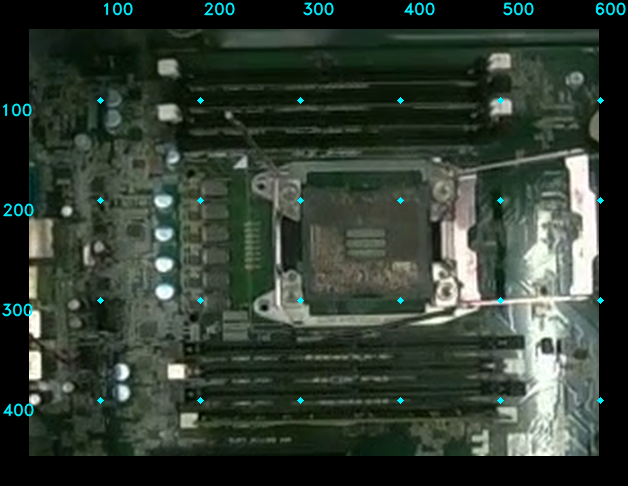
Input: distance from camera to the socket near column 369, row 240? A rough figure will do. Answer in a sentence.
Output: The socket near column 369, row 240 sits 0.38 meters from the camera.
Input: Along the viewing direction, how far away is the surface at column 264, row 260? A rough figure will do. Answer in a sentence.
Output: The surface at column 264, row 260 has a depth from the camera of 0.37 meters.
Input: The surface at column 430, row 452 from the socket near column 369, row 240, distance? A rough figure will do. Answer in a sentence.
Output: The 3D distance between the surface at column 430, row 452 and the socket near column 369, row 240 comes to 0.10 meters.
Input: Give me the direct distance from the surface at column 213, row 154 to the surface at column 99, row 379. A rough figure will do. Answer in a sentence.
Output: The surface at column 213, row 154 and the surface at column 99, row 379 sit about 0.12 meters from each other.
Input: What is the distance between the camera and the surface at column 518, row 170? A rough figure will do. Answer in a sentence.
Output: The distance from the camera to the surface at column 518, row 170 is 0.39 meters.
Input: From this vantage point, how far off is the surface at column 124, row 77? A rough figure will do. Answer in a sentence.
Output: Seen from the camera, the surface at column 124, row 77 lies at a depth of 0.38 meters.
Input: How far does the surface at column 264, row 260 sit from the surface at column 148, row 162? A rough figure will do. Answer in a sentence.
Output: Between the surface at column 148, row 162 and the surface at column 264, row 260, the distance is 0.07 meters.
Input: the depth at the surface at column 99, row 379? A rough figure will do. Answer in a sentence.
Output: Looking through the camera, the surface at column 99, row 379 is about 0.36 meters away.
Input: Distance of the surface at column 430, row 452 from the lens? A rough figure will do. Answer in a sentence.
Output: The estimated depth of the surface at column 430, row 452 from the camera is 0.37 meters.
